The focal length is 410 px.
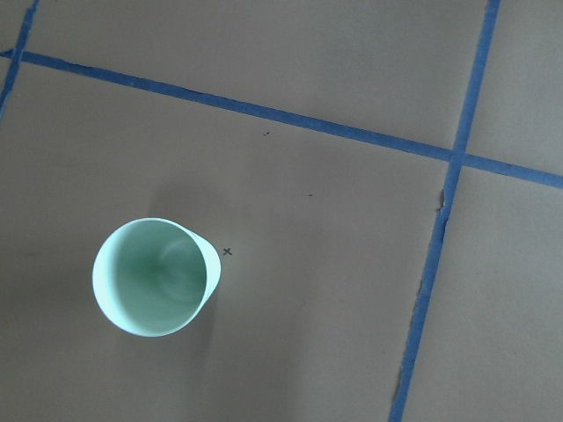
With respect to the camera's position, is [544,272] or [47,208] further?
[47,208]

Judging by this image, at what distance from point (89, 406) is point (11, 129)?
0.828ft

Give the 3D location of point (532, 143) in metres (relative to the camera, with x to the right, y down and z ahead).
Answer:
(0.205, -0.054, 0.332)

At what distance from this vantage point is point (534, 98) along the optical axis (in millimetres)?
335

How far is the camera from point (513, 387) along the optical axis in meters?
0.32

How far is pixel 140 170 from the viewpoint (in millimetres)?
354

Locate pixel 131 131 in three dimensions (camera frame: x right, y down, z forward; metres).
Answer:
(-0.132, -0.069, 0.357)

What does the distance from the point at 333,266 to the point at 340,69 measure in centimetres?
16.7

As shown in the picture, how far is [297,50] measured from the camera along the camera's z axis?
0.35 metres

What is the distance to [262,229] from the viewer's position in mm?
342

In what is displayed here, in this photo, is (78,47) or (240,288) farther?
(78,47)

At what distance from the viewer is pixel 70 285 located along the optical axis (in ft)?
1.15

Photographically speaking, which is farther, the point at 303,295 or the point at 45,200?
the point at 45,200

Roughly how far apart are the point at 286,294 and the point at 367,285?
6.7 cm

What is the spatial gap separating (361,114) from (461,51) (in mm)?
99

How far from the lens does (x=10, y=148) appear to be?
1.192 ft

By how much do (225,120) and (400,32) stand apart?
0.17 m

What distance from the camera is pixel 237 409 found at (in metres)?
0.33

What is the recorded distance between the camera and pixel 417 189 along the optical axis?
1.102 ft

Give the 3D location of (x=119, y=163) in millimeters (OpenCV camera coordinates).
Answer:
(-143, -41, 355)

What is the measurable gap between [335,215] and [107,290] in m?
0.18
